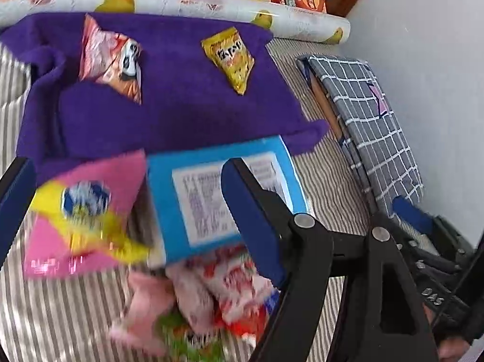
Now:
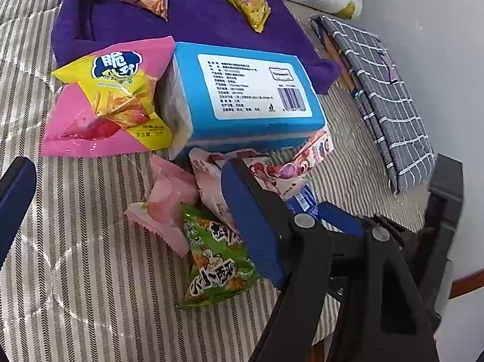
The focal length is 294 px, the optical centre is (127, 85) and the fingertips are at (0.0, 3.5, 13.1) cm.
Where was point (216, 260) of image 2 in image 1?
out of view
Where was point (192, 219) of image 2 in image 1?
[169, 331]
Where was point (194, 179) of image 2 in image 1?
[172, 287]
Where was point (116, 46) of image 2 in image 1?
[84, 169]
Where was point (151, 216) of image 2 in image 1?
[130, 336]
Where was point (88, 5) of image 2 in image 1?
[54, 93]
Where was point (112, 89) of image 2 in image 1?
[83, 231]
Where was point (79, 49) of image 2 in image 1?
[46, 172]
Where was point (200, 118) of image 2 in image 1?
[174, 248]
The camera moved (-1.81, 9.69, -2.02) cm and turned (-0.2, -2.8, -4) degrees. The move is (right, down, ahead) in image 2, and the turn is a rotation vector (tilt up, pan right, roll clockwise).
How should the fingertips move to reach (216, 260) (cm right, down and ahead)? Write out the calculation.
In image 1: out of view, so can't triangulate
Depth: about 16.0 cm
Right of the camera: about 5.8 cm
Down from the camera: about 11.4 cm
From the fingertips = (right, down, depth) - fingertips = (5.8, 11.4, 16.0) - (0.0, 3.5, 13.1) = (5.8, 7.9, 2.9) cm
Is that point where the fingertips would close? no
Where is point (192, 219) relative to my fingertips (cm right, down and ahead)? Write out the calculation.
In image 1: (169, 331)
Lens distortion: too large to triangulate
Depth: about 18.3 cm
Right of the camera: about 4.5 cm
Down from the camera: about 9.2 cm
From the fingertips = (right, down, depth) - fingertips = (4.5, 9.2, 18.3) - (0.0, 3.5, 13.1) = (4.5, 5.7, 5.2) cm
Is that point where the fingertips would close? no
